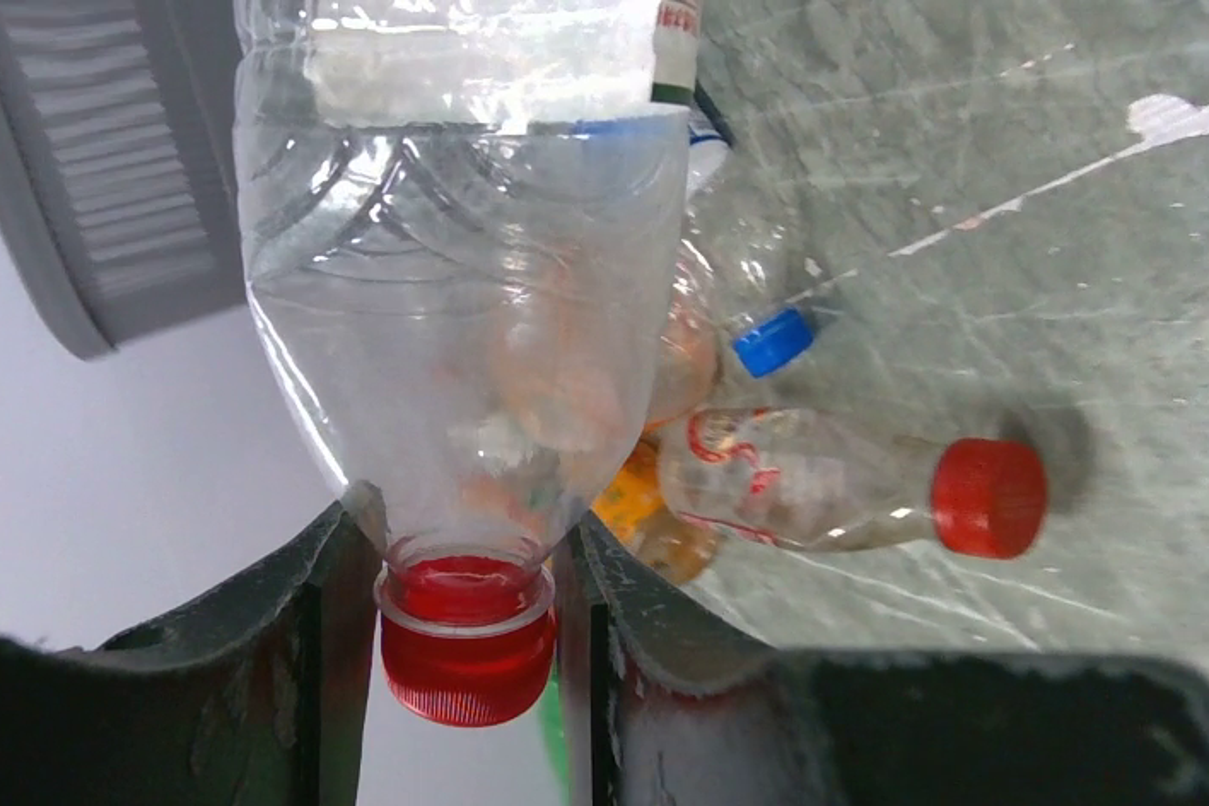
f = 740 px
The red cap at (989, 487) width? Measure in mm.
36 mm
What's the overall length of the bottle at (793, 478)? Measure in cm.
15.3 cm
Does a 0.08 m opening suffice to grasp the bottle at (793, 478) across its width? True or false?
true
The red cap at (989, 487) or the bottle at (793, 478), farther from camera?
the bottle
